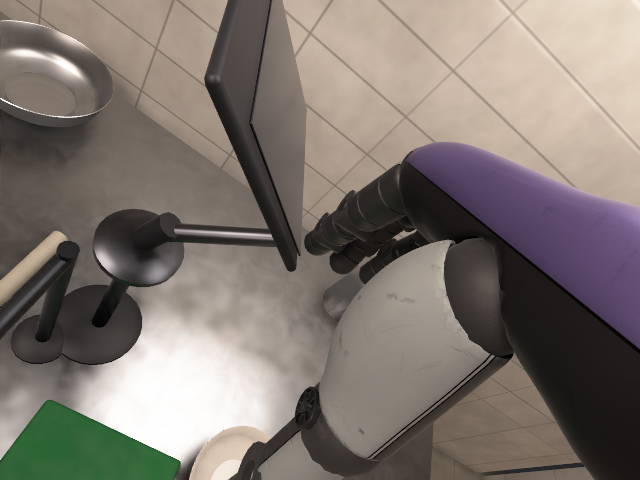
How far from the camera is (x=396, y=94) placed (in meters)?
0.960

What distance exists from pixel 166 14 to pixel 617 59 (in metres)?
1.004

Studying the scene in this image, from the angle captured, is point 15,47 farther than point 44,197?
Yes

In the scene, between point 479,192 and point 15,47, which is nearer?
point 479,192

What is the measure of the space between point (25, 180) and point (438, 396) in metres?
0.979

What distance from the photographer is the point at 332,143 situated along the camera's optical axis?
43.21 inches

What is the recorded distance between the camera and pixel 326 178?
1.184 m

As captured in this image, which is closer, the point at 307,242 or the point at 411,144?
the point at 307,242

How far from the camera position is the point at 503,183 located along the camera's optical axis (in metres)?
0.134

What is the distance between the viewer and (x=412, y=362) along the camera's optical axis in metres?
0.127

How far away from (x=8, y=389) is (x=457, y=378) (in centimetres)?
79.7

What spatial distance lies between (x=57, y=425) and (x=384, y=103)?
93.4cm

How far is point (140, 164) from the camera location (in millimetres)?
1016

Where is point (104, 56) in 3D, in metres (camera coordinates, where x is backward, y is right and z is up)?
(-1.094, -0.593, 0.505)

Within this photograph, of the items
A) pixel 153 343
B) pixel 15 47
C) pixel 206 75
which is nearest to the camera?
pixel 206 75

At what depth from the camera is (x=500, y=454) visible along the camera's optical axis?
2.145 metres

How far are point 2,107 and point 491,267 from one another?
104.3 cm

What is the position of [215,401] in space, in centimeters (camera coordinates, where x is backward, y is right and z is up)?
(-83.7, -22.0, -34.0)

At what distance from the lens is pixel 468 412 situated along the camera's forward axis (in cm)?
192.3

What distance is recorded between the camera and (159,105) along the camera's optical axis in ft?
3.802

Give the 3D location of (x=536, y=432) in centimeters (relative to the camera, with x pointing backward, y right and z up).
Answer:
(-188.7, 102.7, -91.4)

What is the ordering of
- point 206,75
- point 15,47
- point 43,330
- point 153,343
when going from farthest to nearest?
point 15,47, point 153,343, point 43,330, point 206,75

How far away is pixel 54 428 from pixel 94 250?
1.163ft
